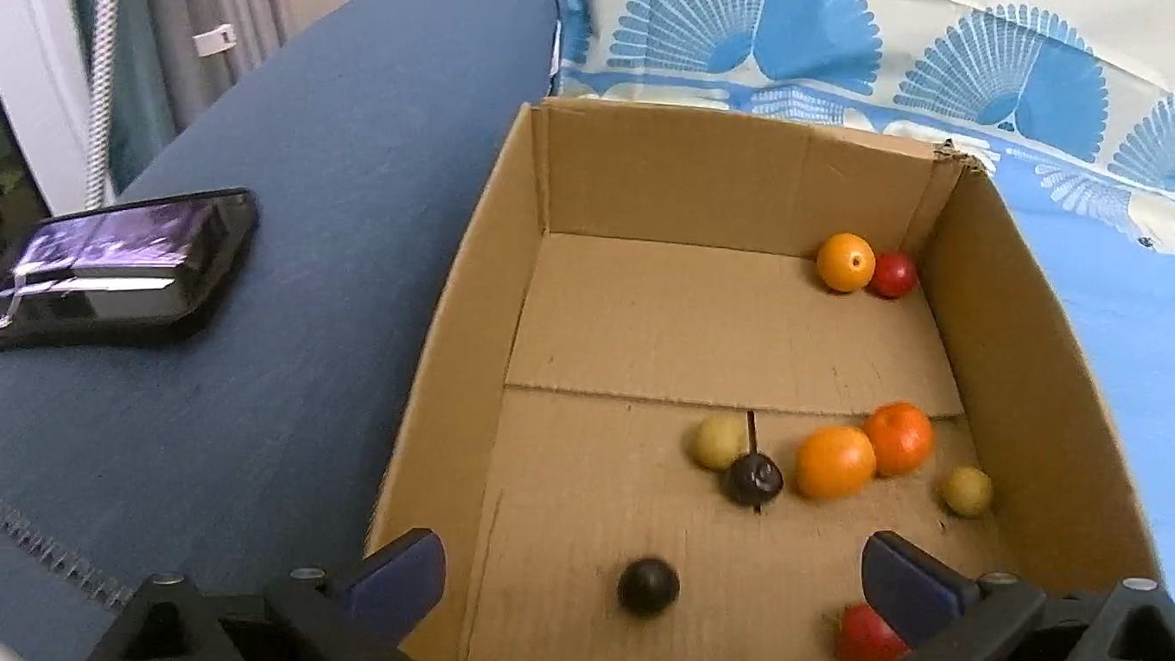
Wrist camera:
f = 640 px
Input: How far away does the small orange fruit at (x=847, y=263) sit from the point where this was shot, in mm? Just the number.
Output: 393
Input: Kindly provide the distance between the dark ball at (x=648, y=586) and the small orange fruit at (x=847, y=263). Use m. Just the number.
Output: 0.243
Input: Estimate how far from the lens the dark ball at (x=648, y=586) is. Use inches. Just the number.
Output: 10.3
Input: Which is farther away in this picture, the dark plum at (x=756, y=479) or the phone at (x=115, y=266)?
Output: dark plum
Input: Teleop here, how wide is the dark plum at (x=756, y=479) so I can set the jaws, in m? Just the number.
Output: 0.028
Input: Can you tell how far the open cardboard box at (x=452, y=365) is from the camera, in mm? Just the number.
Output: 254
